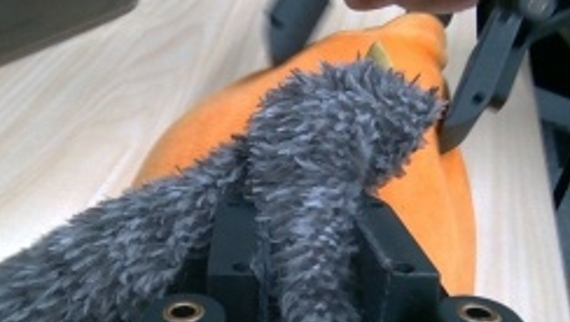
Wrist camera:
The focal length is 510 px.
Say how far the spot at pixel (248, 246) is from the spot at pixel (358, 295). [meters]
0.020 m.
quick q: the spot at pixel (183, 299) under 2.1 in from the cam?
No.
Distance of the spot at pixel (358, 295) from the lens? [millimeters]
82 mm.
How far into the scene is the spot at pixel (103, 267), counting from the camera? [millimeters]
82 mm.
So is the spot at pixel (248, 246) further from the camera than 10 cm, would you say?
No.
